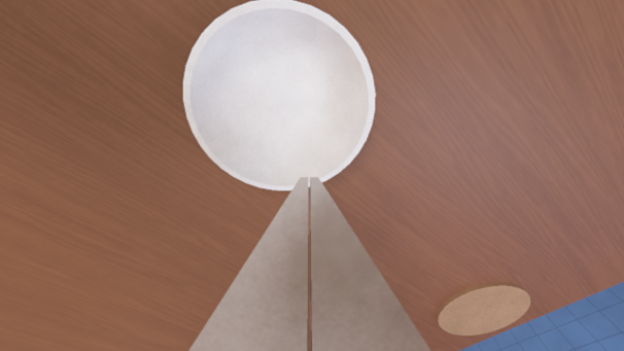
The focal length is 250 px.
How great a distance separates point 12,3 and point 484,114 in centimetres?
24.7

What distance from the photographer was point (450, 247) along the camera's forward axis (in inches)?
8.25

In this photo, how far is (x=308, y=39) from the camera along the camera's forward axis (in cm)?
11.5

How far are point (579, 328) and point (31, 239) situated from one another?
2.074 ft

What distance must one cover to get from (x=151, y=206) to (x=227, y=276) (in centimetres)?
8.9

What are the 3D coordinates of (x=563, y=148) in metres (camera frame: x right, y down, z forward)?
(0.162, -0.017, 0.165)

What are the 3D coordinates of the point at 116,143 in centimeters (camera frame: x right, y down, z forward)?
(-11.9, -2.0, 14.9)

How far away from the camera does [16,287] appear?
21.5 centimetres

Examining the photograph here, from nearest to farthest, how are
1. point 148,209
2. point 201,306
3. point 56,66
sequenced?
1. point 56,66
2. point 148,209
3. point 201,306

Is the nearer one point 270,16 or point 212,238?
point 270,16

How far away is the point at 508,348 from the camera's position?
39.7 cm

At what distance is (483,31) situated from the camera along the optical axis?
127 millimetres

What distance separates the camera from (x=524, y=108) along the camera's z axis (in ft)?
0.489

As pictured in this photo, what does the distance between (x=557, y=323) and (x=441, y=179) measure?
1.308 feet

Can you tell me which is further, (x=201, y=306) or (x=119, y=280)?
(x=201, y=306)

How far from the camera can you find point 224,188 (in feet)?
0.556

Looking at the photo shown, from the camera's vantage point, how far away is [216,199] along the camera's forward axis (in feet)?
0.570
